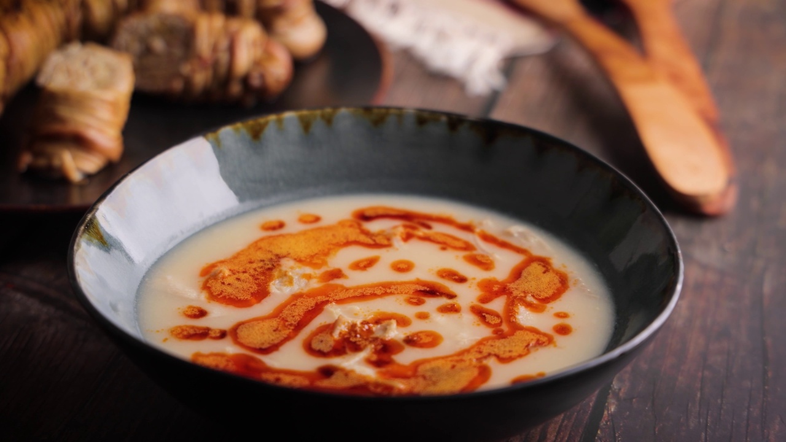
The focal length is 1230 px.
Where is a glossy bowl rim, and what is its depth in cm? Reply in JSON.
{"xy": [510, 388], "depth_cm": 35.0}
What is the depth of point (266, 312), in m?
0.433
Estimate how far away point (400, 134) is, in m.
0.514
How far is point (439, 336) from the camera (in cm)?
42.1
